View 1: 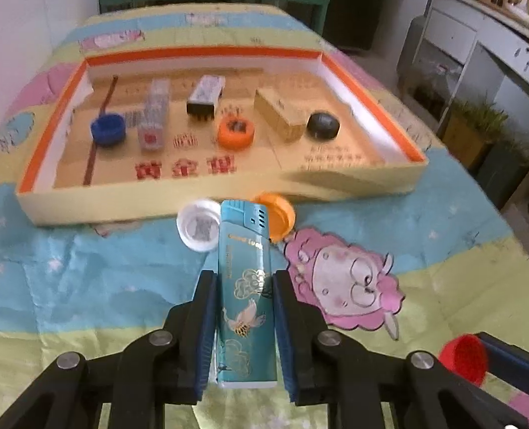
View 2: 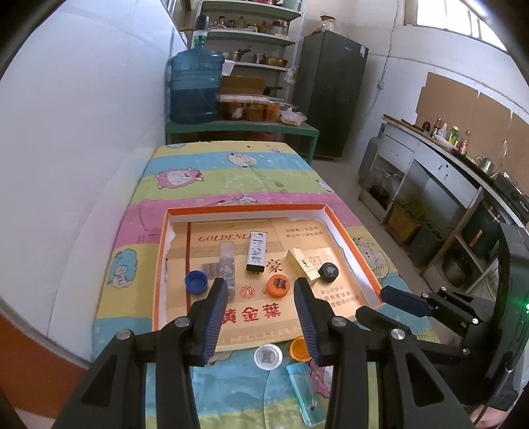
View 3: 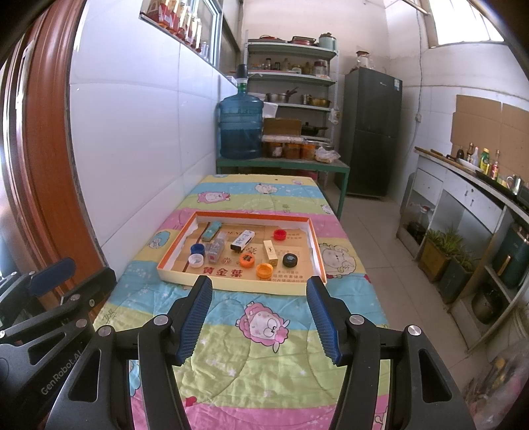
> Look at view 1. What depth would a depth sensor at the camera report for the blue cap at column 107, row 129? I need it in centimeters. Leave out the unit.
22.0
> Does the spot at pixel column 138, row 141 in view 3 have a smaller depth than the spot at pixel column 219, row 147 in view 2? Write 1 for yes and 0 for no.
1
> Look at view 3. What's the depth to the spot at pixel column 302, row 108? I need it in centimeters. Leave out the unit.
197.6
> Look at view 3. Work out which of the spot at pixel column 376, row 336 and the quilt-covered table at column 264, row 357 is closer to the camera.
spot at pixel column 376, row 336
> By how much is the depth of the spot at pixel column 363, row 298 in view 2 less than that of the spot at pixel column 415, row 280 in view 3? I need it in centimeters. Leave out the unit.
74.4
